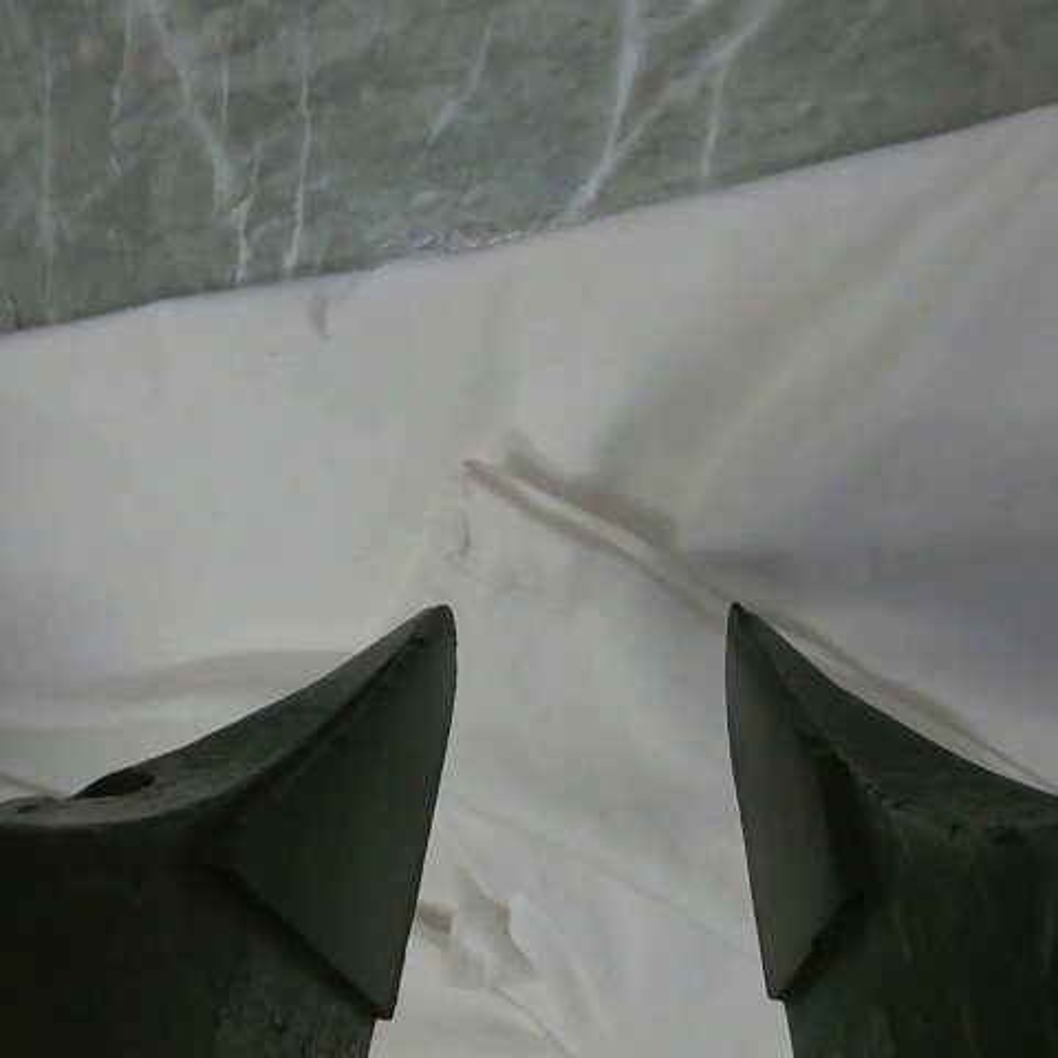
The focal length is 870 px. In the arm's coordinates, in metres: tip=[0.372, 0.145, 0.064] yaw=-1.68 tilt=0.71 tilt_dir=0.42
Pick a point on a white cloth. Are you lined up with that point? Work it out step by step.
White cloth: at (948, 402)
Spot straight below the gripper: (683, 553)
Error right in the picture ≈ 0.052 m
Error up in the picture ≈ 0.036 m
Picture right, in the arm's axes = (cos(yaw), sin(yaw)) = (cos(-1.68), sin(-1.68)) = (-0.109, -0.994)
Picture up, in the arm's axes = (-sin(yaw), cos(yaw)) = (0.994, -0.109)
Move = error right · picture right + error up · picture up = 0.052 · (-0.109, -0.994) + 0.036 · (0.994, -0.109) = (0.030, -0.056) m
New position = tip + move = (0.372, 0.145) + (0.030, -0.056) = (0.402, 0.089) m
Distance to move = √(0.030² + (-0.056)²) = 0.064 m
Lined up (within 0.02 m)? 0.064 ≥ 0.02, so no
